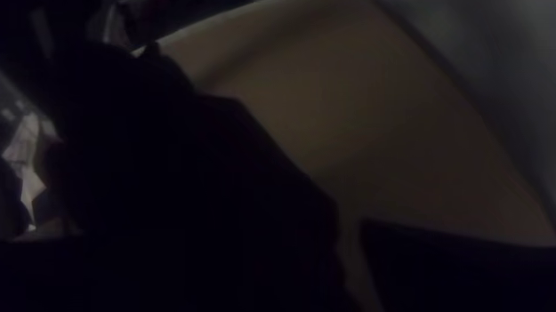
Q1. From where the camera stands, is the point at (x=311, y=98) or the point at (x=496, y=225) closer? Reply in plain English.
A1. Between the point at (x=311, y=98) and the point at (x=496, y=225), the one closer to the camera is the point at (x=496, y=225).

Q2. Given the point at (x=375, y=154) and the point at (x=349, y=78), return the one farther from the camera. Reply in plain English.
A2. Between the point at (x=375, y=154) and the point at (x=349, y=78), the one lying at greater depth is the point at (x=349, y=78).

Q3. What's the distance to the point at (x=443, y=204) from the camera position? Reply in plain English.
A3. The camera is separated from the point at (x=443, y=204) by 15.7in.

